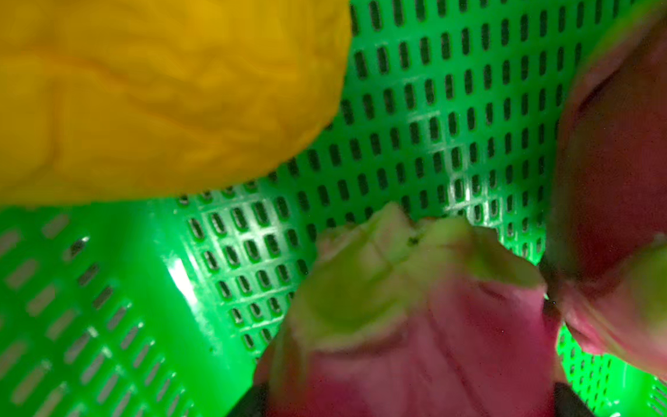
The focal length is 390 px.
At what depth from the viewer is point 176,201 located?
0.414 feet

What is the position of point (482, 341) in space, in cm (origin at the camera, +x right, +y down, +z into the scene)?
(3.0, 2.4, 7.4)

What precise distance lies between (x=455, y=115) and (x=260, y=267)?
0.264ft

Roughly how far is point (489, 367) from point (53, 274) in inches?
3.93

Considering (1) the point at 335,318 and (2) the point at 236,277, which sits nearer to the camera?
(1) the point at 335,318

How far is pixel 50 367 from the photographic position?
102mm

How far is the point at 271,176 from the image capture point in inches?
4.99

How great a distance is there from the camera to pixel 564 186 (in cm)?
9.4

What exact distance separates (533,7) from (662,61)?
50 mm

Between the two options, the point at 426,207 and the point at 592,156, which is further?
the point at 426,207

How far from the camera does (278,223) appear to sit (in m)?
0.132

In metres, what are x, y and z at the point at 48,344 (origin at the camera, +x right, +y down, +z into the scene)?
(-0.062, 0.028, 0.103)

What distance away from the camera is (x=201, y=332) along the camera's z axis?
0.146 metres

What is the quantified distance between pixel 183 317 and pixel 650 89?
0.145 m

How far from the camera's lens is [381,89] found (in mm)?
116

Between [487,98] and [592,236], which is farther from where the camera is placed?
[487,98]

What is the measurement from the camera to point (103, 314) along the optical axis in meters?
0.117

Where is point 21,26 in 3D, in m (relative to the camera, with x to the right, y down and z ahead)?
(-0.030, -0.017, 0.044)

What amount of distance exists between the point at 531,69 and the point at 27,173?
0.409 ft

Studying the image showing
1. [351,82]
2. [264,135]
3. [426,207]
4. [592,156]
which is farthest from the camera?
[426,207]

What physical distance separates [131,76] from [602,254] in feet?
0.307

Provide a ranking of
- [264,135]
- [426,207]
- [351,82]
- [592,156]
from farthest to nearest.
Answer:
[426,207] → [351,82] → [592,156] → [264,135]

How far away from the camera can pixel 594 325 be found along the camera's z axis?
0.092m
